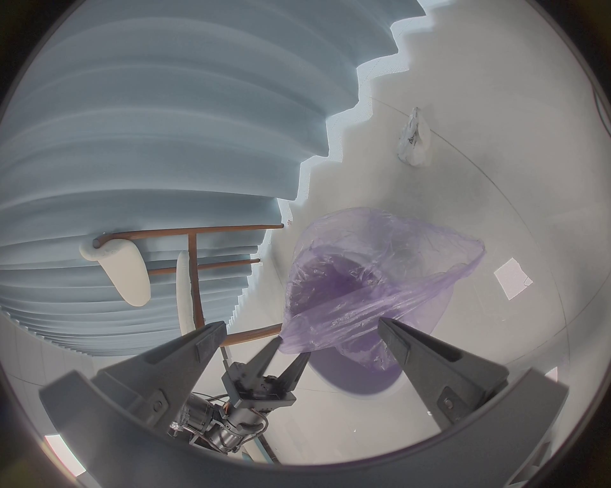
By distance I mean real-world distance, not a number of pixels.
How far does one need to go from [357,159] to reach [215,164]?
41.0cm

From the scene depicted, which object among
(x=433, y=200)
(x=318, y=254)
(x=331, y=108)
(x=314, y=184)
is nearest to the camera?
(x=318, y=254)

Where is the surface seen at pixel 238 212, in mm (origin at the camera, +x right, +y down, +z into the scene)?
(-258, -125, 609)

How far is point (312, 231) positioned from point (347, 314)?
13.7 centimetres

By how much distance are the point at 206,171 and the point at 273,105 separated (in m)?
0.257

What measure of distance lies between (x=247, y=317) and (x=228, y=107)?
1.386m

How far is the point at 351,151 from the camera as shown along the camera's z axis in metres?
0.439

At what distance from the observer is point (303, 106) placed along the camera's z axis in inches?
15.79

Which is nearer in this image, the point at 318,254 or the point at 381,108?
the point at 318,254

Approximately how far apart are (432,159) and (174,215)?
2.435 feet

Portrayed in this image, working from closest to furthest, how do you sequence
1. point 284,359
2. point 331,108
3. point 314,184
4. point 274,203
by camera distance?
point 331,108, point 314,184, point 274,203, point 284,359

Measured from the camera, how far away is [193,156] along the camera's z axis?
14.75 inches

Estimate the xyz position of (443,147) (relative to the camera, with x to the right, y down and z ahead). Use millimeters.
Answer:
(293, -204, 251)

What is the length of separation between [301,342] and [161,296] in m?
0.977

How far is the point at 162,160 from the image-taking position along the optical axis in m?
0.325

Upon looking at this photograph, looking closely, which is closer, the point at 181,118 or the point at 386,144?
the point at 181,118

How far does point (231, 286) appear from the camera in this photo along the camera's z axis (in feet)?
3.256

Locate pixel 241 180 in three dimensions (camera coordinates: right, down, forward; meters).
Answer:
(-0.197, -0.199, 0.476)

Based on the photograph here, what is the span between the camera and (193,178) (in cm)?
38.9

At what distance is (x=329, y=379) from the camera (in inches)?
8.56

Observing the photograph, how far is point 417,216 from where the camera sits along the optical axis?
32.2cm

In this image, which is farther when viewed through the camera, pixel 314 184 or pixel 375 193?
pixel 314 184

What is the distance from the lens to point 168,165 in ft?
1.106
